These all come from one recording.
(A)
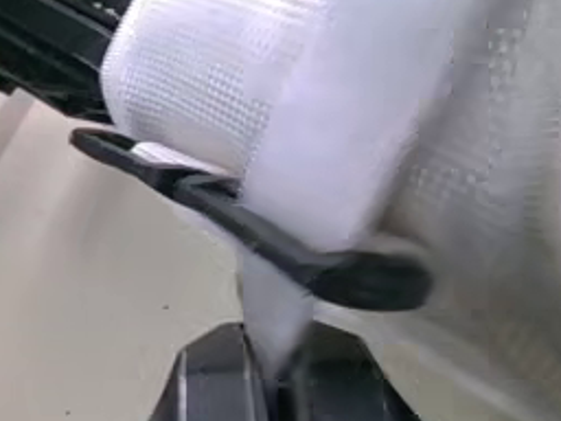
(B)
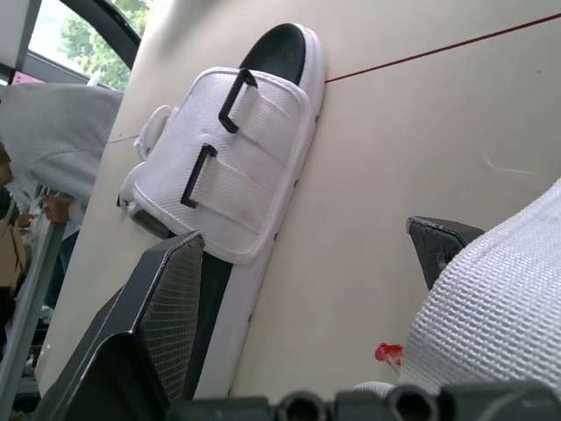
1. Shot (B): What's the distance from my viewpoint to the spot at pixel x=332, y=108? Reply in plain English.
It's about 19.6cm away.
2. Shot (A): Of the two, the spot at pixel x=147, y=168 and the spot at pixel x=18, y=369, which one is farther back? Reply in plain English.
The spot at pixel x=18, y=369 lies farther out.
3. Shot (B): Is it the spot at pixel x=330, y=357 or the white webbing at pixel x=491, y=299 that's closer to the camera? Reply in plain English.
That would be the white webbing at pixel x=491, y=299.
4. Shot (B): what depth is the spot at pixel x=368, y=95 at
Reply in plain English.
I'd estimate 17.7cm.
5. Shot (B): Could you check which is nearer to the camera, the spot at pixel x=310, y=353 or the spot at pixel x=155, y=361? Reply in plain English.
I'd say the spot at pixel x=155, y=361.
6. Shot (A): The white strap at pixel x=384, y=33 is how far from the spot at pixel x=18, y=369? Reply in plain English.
Estimated: 15.1cm.
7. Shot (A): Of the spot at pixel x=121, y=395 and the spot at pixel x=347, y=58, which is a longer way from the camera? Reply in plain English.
Looks like the spot at pixel x=121, y=395.
